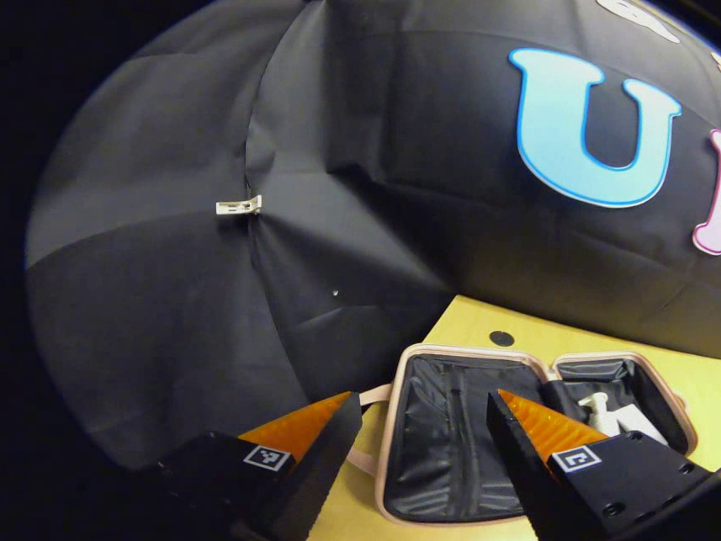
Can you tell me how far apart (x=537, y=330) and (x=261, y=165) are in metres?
0.720

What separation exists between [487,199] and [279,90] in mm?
482

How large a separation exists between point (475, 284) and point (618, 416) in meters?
0.450

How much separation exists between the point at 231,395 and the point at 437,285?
0.569 m

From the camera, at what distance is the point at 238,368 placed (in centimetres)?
49.8

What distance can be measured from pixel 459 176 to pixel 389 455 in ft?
1.574

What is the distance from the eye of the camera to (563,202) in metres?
0.341

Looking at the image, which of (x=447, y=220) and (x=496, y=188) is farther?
(x=447, y=220)

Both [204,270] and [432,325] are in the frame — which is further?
[432,325]

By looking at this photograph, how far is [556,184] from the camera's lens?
0.329 metres

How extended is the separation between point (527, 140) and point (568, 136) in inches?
2.70

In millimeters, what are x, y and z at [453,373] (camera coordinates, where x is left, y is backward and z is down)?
(-128, -355, 173)

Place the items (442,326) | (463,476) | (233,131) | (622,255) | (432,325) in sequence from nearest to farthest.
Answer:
(463,476) → (622,255) → (233,131) → (442,326) → (432,325)

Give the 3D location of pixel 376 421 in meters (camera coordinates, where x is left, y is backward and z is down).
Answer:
(-0.007, -0.304, 0.219)

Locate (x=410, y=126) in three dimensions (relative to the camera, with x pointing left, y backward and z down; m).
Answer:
(-0.072, -0.426, -0.296)

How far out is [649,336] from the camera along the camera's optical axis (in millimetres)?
339

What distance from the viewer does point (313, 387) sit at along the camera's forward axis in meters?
0.648

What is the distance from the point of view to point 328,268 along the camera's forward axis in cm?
60.9

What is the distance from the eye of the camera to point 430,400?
1.009ft

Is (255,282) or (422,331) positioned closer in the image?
(255,282)

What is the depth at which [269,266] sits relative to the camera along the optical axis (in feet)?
1.800

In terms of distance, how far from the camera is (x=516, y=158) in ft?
1.148

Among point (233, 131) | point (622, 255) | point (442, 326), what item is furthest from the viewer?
point (442, 326)
